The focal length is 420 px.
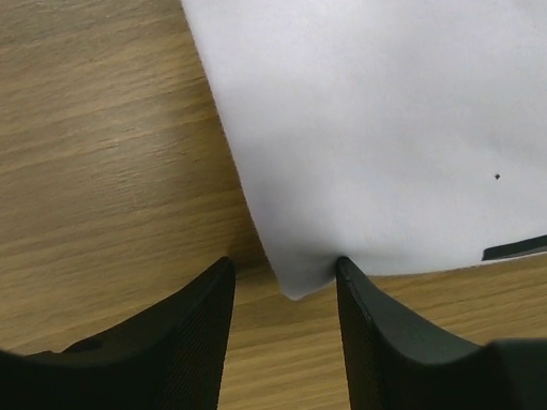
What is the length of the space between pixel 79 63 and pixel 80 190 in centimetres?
3.9

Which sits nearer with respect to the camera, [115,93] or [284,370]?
[115,93]

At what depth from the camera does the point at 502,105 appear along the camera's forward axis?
0.119 metres

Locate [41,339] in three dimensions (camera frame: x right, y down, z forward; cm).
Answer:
(-9.1, 5.3, 16.9)

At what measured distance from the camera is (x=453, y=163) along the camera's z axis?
0.130 meters

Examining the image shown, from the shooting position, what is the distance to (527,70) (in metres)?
0.114

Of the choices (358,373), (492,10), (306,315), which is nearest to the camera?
(358,373)

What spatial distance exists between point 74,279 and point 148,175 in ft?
0.174

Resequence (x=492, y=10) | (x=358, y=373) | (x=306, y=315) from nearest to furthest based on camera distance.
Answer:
(x=358, y=373) → (x=492, y=10) → (x=306, y=315)

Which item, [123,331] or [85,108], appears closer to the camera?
[123,331]

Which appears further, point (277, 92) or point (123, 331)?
point (277, 92)

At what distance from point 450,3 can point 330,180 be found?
58mm

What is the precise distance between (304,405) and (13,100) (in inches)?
6.95

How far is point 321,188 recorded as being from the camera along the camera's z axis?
133 millimetres

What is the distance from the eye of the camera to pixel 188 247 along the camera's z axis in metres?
0.148

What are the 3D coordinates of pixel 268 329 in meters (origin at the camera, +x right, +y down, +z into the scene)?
(-0.002, 0.051, 0.172)

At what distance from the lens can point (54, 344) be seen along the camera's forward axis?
0.170 m

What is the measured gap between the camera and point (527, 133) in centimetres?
12.4

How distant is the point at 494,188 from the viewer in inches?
5.29

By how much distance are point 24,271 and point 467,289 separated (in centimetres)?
16.8

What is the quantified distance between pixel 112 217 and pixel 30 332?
0.067 meters

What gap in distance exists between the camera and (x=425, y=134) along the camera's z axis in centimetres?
12.4

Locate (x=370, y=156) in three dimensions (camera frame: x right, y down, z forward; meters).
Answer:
(0.030, -0.015, 0.128)
